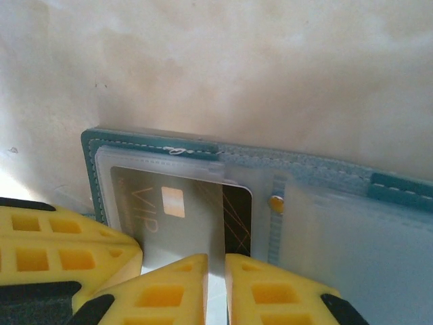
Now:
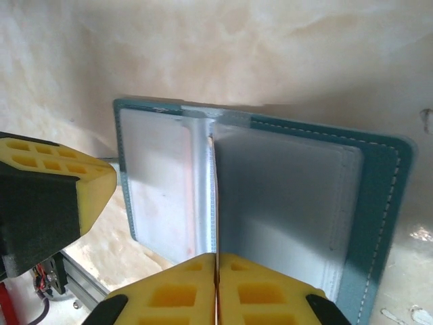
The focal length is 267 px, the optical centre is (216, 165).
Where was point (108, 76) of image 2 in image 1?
[89, 89]
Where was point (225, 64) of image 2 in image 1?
[364, 93]
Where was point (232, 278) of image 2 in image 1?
on the gripper
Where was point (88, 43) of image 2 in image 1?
[45, 27]
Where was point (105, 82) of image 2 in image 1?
[83, 98]
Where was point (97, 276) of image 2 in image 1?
out of view
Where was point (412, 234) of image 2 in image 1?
out of view
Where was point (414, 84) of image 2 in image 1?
out of view
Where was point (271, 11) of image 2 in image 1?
out of view
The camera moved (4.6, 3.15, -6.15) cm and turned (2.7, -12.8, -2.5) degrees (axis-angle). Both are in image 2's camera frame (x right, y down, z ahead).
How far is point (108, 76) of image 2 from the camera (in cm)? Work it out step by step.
In image 1: (89, 89)
Lens distortion: small
With the camera's turn undone = (89, 89) rotated by (-2.7, 12.8, 2.5) degrees = (160, 104)
Parallax in x = 160 − 108 = 52 px
Pixels from centre = 160 − 216 = -56 px
Depth = (focal length × move right − pixels from centre × move ahead) / parallax = (267 × 4.6 − (-56) × (-6.15)) / 52 = (1228.2 − 344.4) / 52 = 883.8 / 52 = 17.0 cm
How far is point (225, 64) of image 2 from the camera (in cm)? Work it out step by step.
In image 1: (364, 93)
Lens distortion: small
With the camera's turn undone = (364, 93) rotated by (-2.7, 12.8, 2.5) degrees = (456, 104)
Parallax in x = 456 − 225 = 231 px
Pixels from centre = 456 − 216 = 240 px
Depth = (focal length × move right − pixels from centre × move ahead) / parallax = (267 × 4.6 − 240 × (-6.15)) / 231 = (1228.2 − (-1476)) / 231 = 2704.2 / 231 = 11.7 cm
